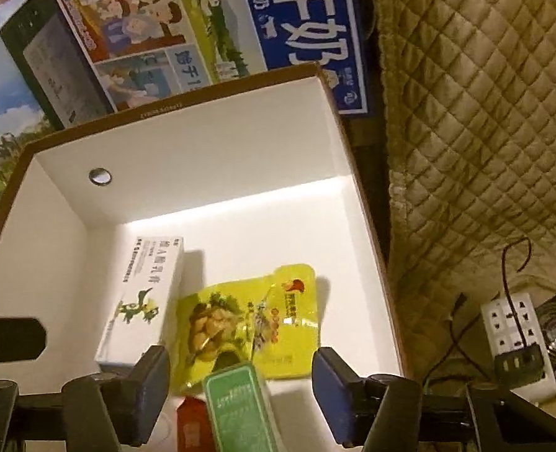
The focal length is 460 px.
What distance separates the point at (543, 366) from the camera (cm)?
About 48.1 centimetres.
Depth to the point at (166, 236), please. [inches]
About 15.7 inches.
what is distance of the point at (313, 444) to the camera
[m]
About 0.262 metres.
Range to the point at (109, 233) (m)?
About 0.416 metres.
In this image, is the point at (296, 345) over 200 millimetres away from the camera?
Yes.
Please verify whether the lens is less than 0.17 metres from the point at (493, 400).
Yes.
